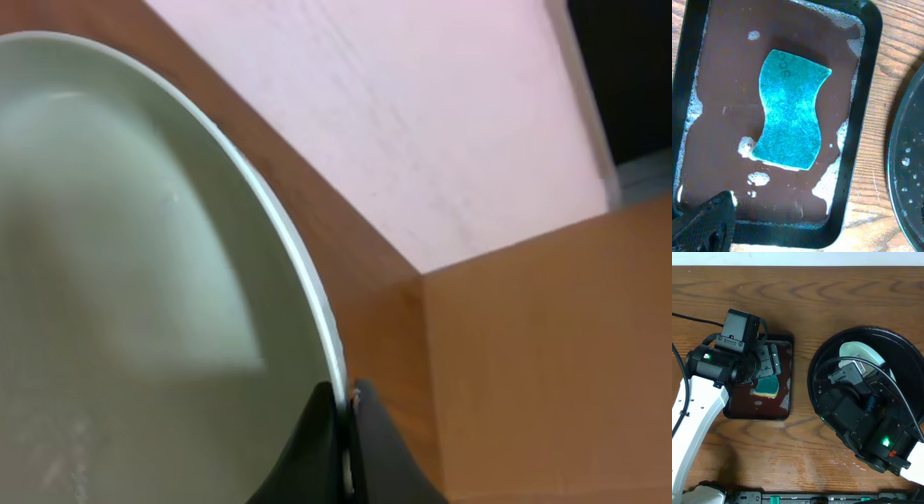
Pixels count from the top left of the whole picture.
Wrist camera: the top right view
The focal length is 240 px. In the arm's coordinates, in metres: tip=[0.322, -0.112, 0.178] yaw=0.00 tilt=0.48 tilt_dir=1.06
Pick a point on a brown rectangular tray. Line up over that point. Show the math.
Brown rectangular tray: pixel (719, 136)
Going straight down, the gripper lands at: (789, 147)
Offset right in the picture ≈ -0.074 m
Offset up in the picture ≈ 0.010 m
Picture right, in the arm's axes = (cos(yaw), sin(yaw)) = (cos(0.00), sin(0.00)) = (1.000, 0.000)
Picture up, in the arm's axes = (-sin(yaw), cos(yaw)) = (0.000, 1.000)
Move = offset right · picture right + offset up · picture up = -0.074 · (1.000, 0.000) + 0.010 · (0.000, 1.000) = (-0.074, 0.010) m
Goal = tip + move = (0.322, -0.112) + (-0.074, 0.010) = (0.248, -0.102) m
Distance to move = √((-0.074)² + 0.010²) = 0.075 m
Lined up to begin with (within 0.02 m)? 0.075 ≥ 0.02, so no
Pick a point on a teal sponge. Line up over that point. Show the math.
Teal sponge: pixel (789, 109)
Going straight down, the gripper lands at: (789, 147)
Offset right in the picture ≈ -0.001 m
Offset up in the picture ≈ 0.041 m
Picture right, in the arm's axes = (cos(yaw), sin(yaw)) = (cos(0.00), sin(0.00)) = (1.000, 0.000)
Picture up, in the arm's axes = (-sin(yaw), cos(yaw)) = (0.000, 1.000)
Move = offset right · picture right + offset up · picture up = -0.001 · (1.000, 0.000) + 0.041 · (0.000, 1.000) = (-0.001, 0.041) m
Goal = tip + move = (0.322, -0.112) + (-0.001, 0.041) = (0.321, -0.071) m
Distance to move = √((-0.001)² + 0.041²) = 0.041 m
Lined up to begin with (within 0.02 m)? 0.041 ≥ 0.02, so no
